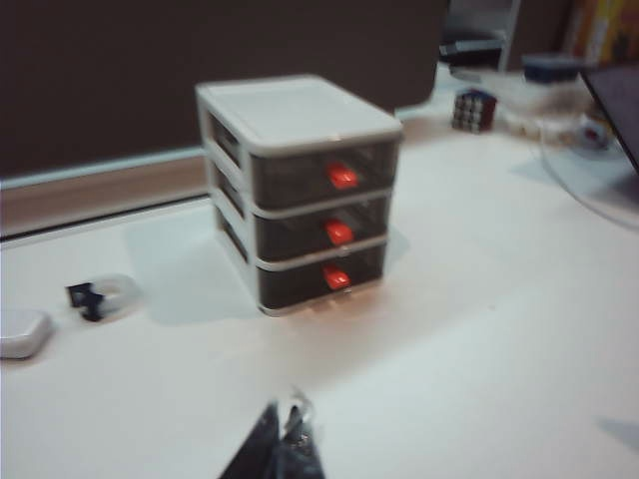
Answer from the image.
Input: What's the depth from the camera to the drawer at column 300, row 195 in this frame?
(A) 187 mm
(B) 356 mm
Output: (B)
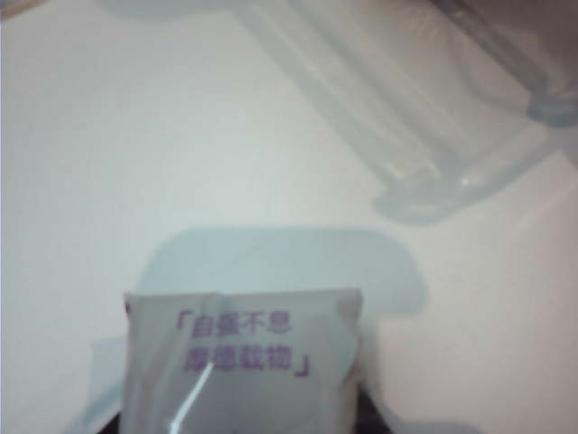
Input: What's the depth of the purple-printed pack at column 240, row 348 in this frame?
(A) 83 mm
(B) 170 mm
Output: (A)
